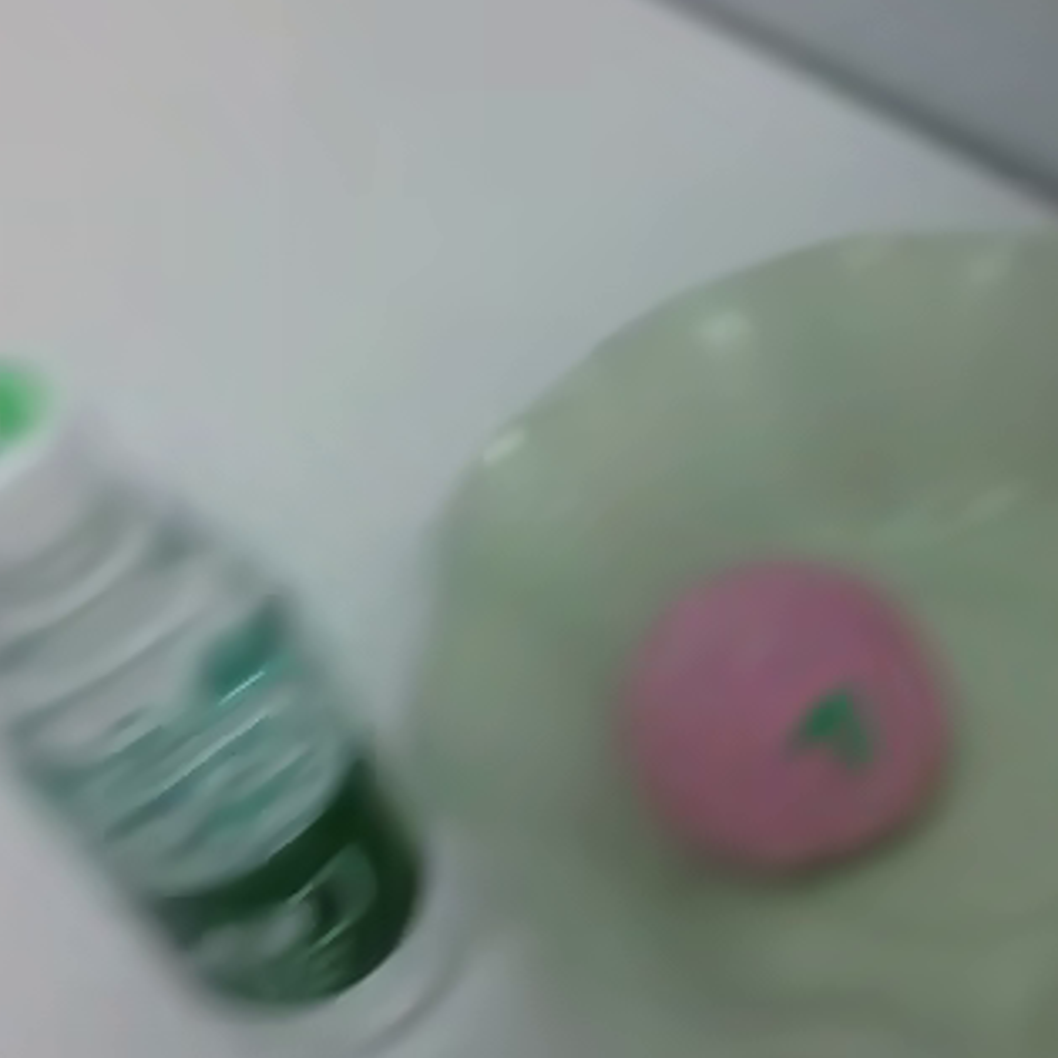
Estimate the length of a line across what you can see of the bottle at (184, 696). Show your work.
True size ≈ 5.4 cm
Endpoints: (52, 811), (286, 609)
Size in the image = √((286 − 52)² + (811 − 609)²) = 309 px
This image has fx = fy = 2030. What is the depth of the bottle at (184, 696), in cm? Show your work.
Distance from the camera = focal length × true size ÷ size in the image = 2030 × 5.4 ÷ 309 = 35.5 cm
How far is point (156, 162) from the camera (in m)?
0.625
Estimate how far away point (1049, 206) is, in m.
0.542
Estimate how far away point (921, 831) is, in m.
0.435
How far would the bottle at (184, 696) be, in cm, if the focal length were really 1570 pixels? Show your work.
Distance from the camera = focal length × true size ÷ size in the image = 1570 × 5.4 ÷ 309 = 27.4 cm
